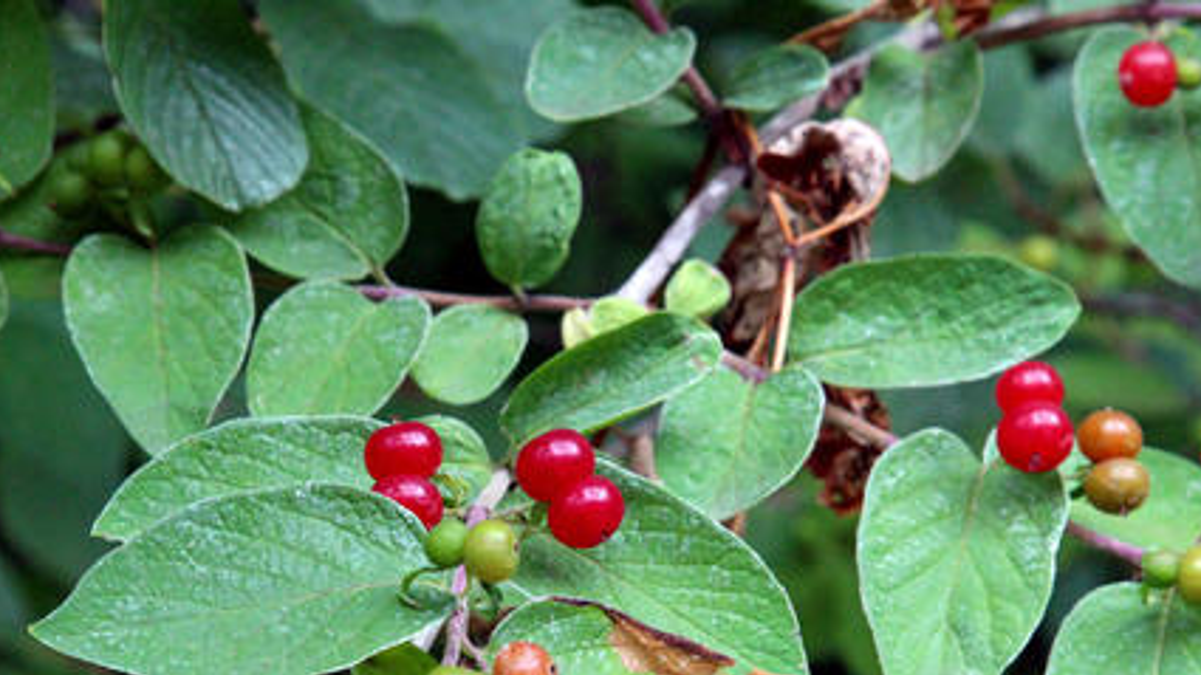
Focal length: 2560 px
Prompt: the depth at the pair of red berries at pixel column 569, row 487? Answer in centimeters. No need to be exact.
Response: 27 cm.

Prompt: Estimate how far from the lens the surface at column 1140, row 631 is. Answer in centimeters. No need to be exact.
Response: 29 cm.

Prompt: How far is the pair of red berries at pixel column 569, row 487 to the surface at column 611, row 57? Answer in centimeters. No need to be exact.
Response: 10 cm.

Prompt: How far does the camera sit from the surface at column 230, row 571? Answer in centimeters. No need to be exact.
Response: 26 cm.

